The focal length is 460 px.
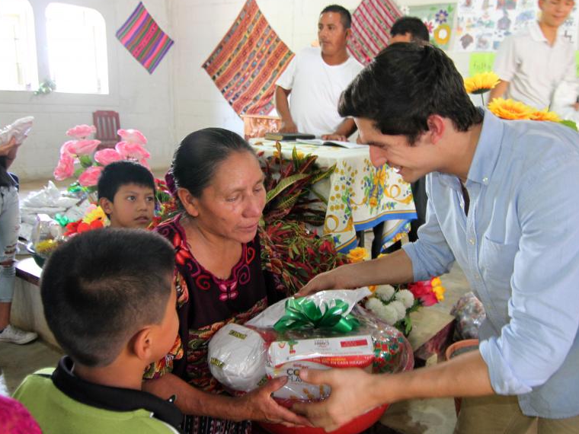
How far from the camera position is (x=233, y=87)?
7.93 metres

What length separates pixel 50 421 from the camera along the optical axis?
33.9 inches

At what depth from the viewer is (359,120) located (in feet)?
3.43

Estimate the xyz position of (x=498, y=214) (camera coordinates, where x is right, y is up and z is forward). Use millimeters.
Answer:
(456, 6, 992)

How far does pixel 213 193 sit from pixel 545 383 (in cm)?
95

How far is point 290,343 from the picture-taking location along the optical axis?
109cm

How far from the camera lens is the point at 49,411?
0.87 metres

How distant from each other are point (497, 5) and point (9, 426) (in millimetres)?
5906

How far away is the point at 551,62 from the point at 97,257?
3.51m

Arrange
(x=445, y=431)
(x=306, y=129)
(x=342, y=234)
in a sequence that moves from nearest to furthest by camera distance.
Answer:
(x=445, y=431) → (x=342, y=234) → (x=306, y=129)

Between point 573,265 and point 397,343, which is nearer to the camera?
point 573,265

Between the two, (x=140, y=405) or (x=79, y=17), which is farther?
(x=79, y=17)

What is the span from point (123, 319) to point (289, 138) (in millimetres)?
2277

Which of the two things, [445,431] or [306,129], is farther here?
[306,129]

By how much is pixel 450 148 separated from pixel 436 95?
13 cm

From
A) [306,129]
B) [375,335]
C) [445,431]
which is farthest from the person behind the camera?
[306,129]

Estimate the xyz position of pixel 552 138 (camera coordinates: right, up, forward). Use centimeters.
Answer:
(53, 16, 92)

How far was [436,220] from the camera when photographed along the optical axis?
1.41m

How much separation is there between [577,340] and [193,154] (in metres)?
1.04

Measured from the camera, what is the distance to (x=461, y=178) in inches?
43.5

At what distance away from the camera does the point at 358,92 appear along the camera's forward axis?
1.01 m

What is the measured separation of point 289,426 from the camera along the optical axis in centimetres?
117

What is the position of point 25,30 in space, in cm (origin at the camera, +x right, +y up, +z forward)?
(-398, 282, 722)
